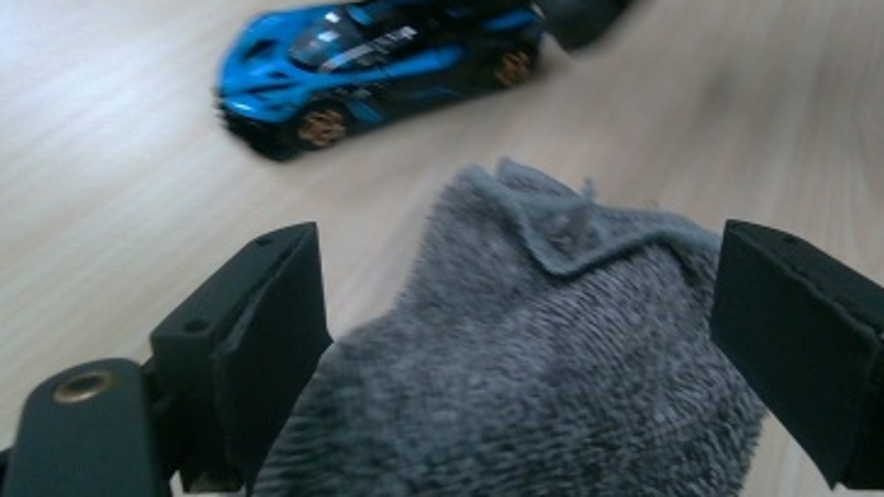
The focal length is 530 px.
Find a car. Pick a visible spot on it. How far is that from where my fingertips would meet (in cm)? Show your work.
Where the fingertips would meet: pixel (512, 254), depth ~ 11.4 cm
Car: pixel (344, 66), depth ~ 21.0 cm
Forward = object depth - fingertip depth = 21.0 - 11.4 = 9.6 cm
Right of the fingertips ~ -5.9 cm
Down from the fingertips ~ -6.8 cm
Straight-line distance = sqrt(forward**2 + right**2 + down**2) = sqrt(9.6**2 + (-5.9)**2 + (-6.8)**2) = 13.2 cm
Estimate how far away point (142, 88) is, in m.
0.232
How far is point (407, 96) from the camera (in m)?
0.218
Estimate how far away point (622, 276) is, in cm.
13.7
